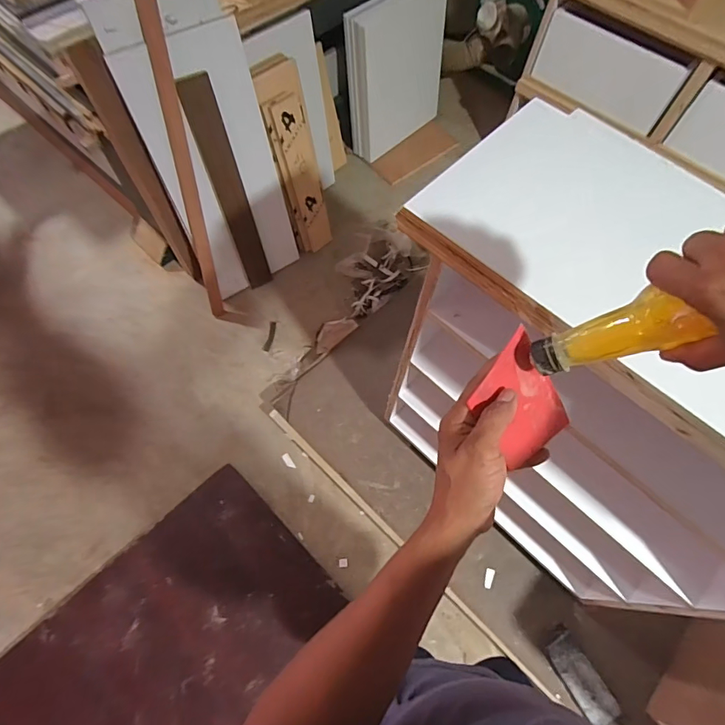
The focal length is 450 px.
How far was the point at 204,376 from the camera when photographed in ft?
5.131

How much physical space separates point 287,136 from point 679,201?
3.889 feet

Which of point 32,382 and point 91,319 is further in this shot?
point 91,319

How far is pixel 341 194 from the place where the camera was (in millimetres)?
1959

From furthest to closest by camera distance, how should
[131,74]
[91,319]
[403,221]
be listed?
[91,319] → [131,74] → [403,221]

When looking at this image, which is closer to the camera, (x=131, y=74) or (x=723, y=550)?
(x=723, y=550)

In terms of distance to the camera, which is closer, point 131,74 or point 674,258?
point 674,258

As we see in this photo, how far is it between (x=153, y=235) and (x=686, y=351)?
1.860 metres

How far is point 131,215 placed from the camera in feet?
5.892

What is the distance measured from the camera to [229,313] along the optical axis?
166.1 cm

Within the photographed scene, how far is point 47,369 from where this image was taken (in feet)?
4.820

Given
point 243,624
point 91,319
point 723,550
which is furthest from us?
point 91,319

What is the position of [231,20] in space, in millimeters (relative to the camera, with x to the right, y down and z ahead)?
(-340, -887, 1160)

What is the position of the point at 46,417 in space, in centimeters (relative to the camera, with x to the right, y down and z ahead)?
(-98.1, 17.1, 139.1)

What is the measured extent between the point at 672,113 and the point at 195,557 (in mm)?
2136

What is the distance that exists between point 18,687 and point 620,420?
5.038ft

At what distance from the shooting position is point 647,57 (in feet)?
4.956

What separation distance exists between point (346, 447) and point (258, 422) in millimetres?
315

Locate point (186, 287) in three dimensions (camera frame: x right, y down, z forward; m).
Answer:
(-0.665, -0.283, 1.690)

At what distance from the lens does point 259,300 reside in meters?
1.686

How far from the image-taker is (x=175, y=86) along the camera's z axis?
1162mm

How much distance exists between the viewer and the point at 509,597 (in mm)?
1217

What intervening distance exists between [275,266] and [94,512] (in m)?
1.014
